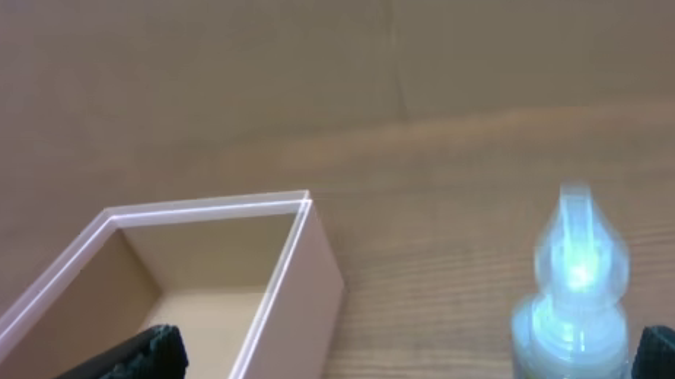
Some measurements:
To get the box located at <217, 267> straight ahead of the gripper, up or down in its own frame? Go down.
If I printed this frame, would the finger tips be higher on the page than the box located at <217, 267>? No.
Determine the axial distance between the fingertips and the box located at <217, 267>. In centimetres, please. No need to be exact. Looks like 29 centimetres.
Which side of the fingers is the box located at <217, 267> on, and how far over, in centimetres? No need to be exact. Probably 17 centimetres left.
